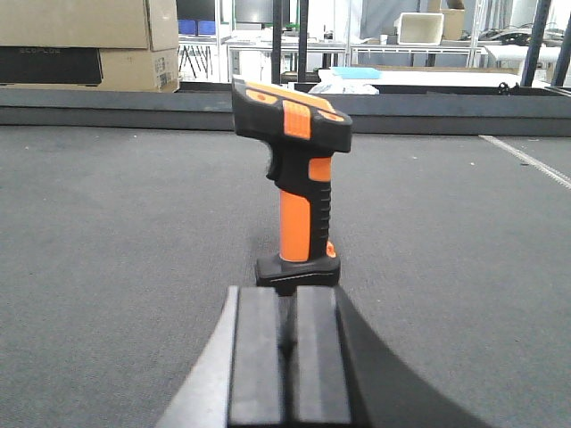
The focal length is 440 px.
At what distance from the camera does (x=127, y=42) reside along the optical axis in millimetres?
933

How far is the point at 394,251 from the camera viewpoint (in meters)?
0.474

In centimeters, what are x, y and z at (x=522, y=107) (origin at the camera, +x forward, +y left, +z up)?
(92.5, -49.8, 19.8)

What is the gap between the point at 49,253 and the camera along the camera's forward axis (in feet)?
1.523

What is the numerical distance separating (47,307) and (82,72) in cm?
72.9

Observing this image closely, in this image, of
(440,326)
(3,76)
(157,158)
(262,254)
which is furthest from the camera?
(3,76)

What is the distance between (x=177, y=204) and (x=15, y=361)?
29.6 centimetres

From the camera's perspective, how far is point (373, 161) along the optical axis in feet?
2.525

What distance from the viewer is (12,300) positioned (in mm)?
388

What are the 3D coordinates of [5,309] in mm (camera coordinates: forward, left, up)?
(375, 236, -92)

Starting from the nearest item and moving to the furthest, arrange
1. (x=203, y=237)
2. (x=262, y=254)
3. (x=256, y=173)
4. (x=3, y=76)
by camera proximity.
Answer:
(x=262, y=254), (x=203, y=237), (x=256, y=173), (x=3, y=76)

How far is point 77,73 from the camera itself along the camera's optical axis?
0.961 meters

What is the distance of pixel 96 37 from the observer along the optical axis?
36.46 inches

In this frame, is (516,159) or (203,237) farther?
(516,159)

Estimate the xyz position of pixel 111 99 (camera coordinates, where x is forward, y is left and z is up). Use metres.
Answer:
(0.945, 0.370, 0.219)

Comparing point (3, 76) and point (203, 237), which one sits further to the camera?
point (3, 76)

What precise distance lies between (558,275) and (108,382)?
412 millimetres

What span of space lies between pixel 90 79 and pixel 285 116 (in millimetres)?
803

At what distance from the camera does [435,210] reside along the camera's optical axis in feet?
1.888

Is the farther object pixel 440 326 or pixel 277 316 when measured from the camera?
pixel 440 326

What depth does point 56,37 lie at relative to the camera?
92.3cm

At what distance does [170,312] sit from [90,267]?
0.122 m

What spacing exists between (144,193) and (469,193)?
1.524 ft
